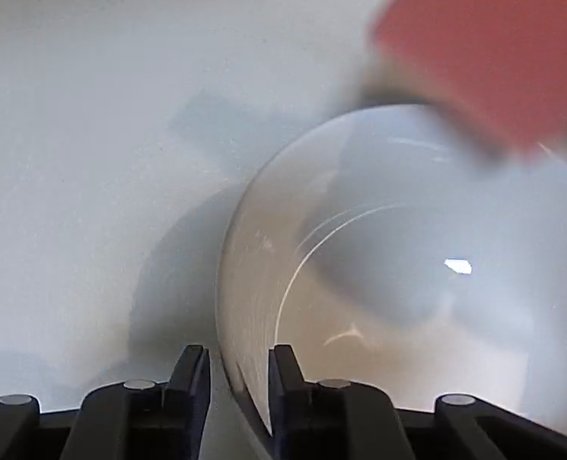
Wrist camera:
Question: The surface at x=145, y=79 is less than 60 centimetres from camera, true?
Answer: Yep.

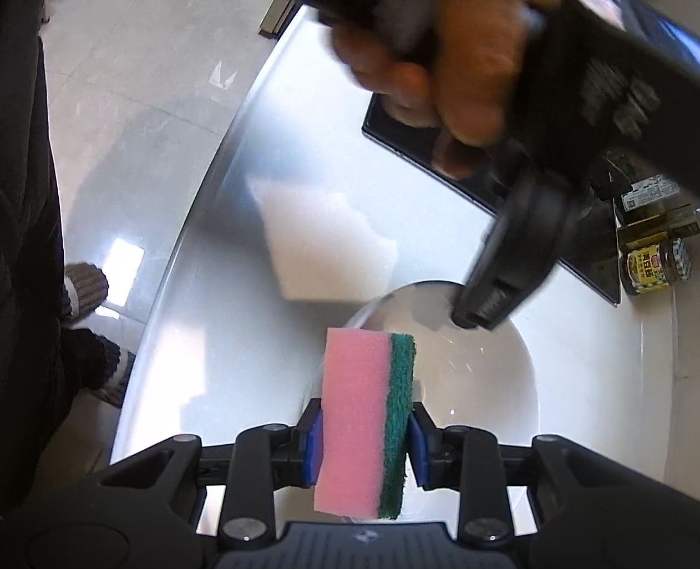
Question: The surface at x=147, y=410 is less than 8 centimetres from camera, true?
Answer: Nope.

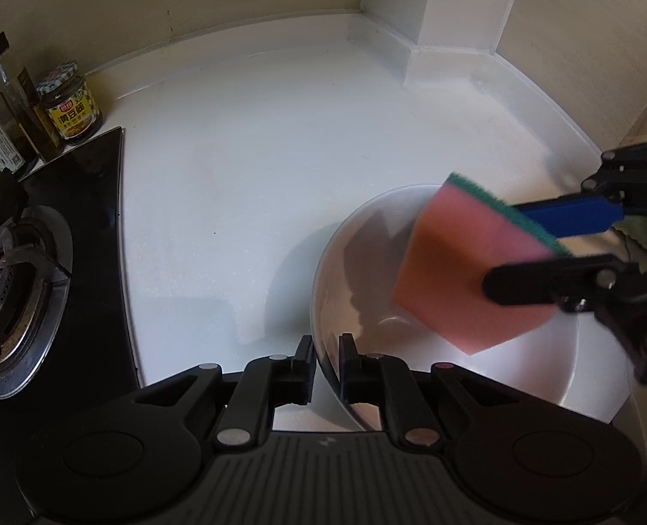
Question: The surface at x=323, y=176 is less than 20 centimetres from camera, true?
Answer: Nope.

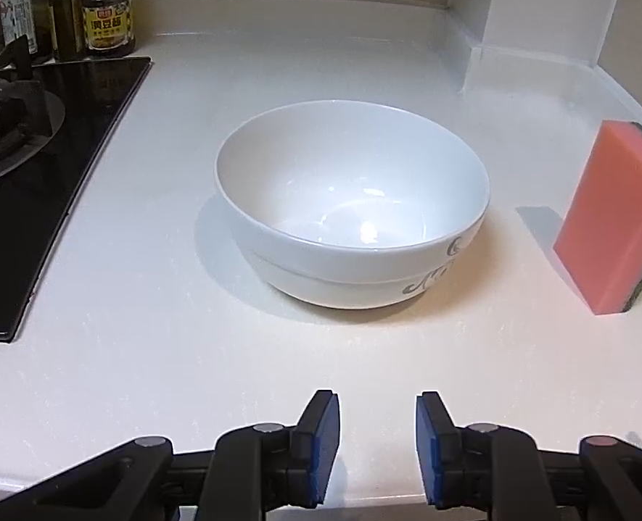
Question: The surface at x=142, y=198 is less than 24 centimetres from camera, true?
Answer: Nope.

